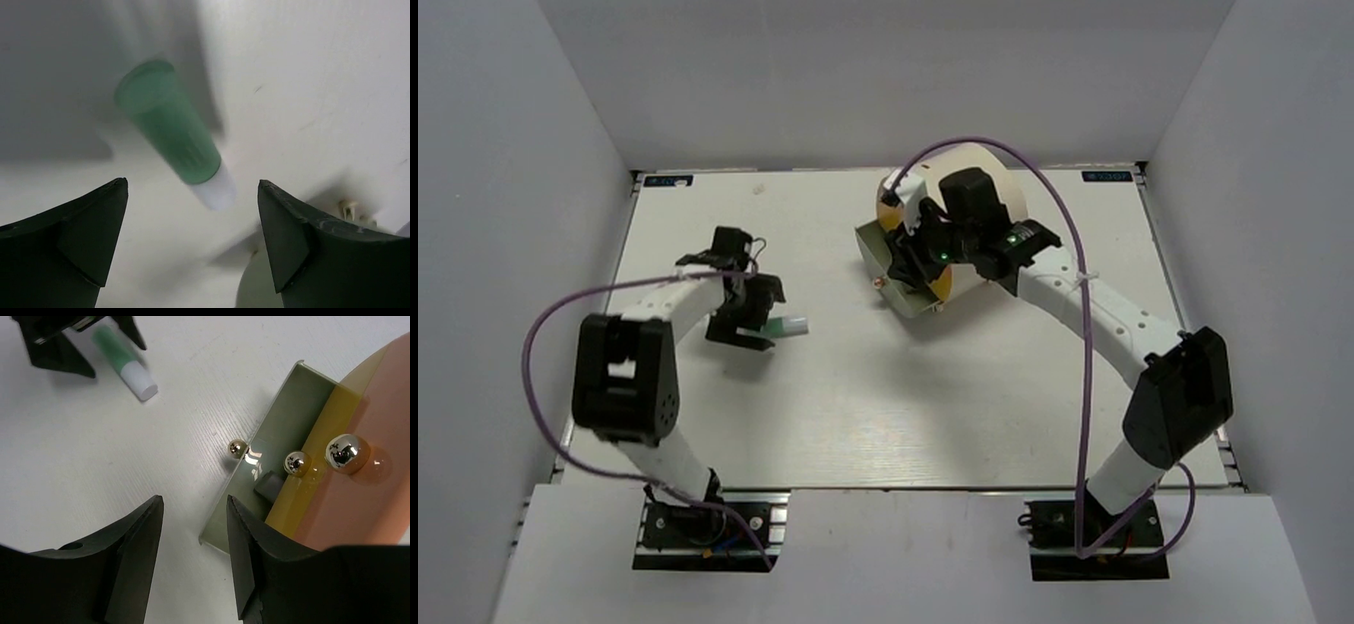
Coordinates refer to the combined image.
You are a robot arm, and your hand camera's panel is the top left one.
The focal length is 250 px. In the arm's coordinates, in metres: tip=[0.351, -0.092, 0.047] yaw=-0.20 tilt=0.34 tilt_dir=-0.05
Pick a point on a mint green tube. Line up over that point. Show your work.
Mint green tube: at (171, 131)
Going straight down, the gripper lands at: (185, 170)
Error right in the picture ≈ -0.005 m
Error up in the picture ≈ 0.029 m
Picture right, in the arm's axes = (cos(yaw), sin(yaw)) = (cos(-0.20), sin(-0.20)) = (0.980, -0.199)
Picture up, in the arm's axes = (-sin(yaw), cos(yaw)) = (0.199, 0.980)
Move = error right × picture right + error up × picture up = -0.005 × (0.980, -0.199) + 0.029 × (0.199, 0.980) = (0.001, 0.029) m
New position = tip + move = (0.351, -0.092) + (0.001, 0.029) = (0.352, -0.063) m
Distance to move = √(0.001² + 0.029²) = 0.029 m
Lined up before the move (within 0.02 m)? 0.029 ≥ 0.02, so no
